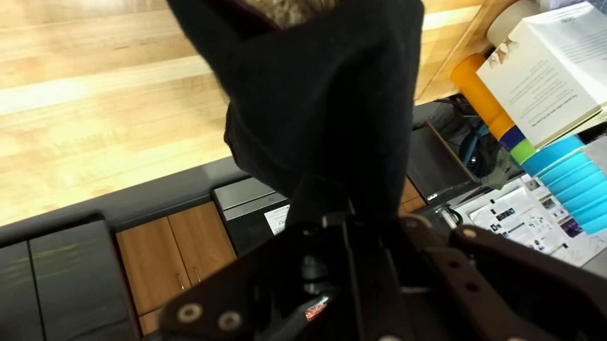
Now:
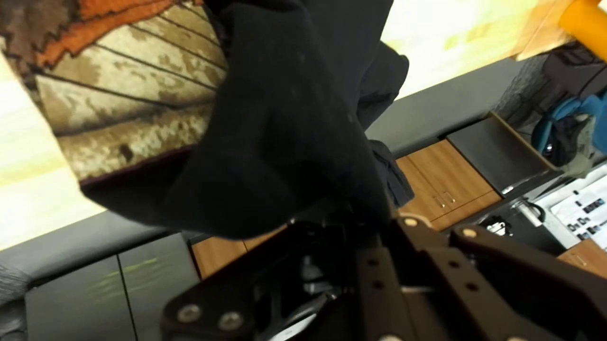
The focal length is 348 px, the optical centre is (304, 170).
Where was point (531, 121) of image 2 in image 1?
[462, 132]
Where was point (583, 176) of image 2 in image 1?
[499, 187]
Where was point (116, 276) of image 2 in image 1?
[26, 263]
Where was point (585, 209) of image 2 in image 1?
[498, 217]
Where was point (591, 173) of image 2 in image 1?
[506, 185]
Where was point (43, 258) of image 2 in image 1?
out of view
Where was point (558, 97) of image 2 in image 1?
hidden
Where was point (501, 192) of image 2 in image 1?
[427, 198]
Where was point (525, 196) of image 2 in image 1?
[448, 203]
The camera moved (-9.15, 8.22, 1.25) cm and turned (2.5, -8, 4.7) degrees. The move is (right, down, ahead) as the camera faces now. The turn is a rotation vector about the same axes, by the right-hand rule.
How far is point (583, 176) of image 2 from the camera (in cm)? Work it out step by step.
In image 1: (499, 187)
Lens distortion: small
Corrected for the turn = (499, 187) rotated by (-2.5, 8, -4.7) degrees = (571, 185)
Shift in x = 571 - 583 = -12 px
Pixels from centre = 571 - 304 = 267 px
Depth = (focal length · move right - pixels from centre · move ahead) / shift = (348 · (-9.15) - 267 · 1.25) / (-12) = (-3184.2 - 333.75) / (-12) = -3517.95 / (-12) = 293.2 cm
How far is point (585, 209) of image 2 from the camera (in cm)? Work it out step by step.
In image 1: (498, 217)
Lens distortion: small
Corrected for the turn = (498, 217) rotated by (-2.5, 8, -4.7) degrees = (573, 218)
Shift in x = 573 - 585 = -12 px
Pixels from centre = 573 - 304 = 269 px
Depth = (focal length · move right - pixels from centre · move ahead) / shift = (348 · (-9.15) - 269 · 1.25) / (-12) = (-3184.2 - 336.25) / (-12) = -3520.45 / (-12) = 293.4 cm
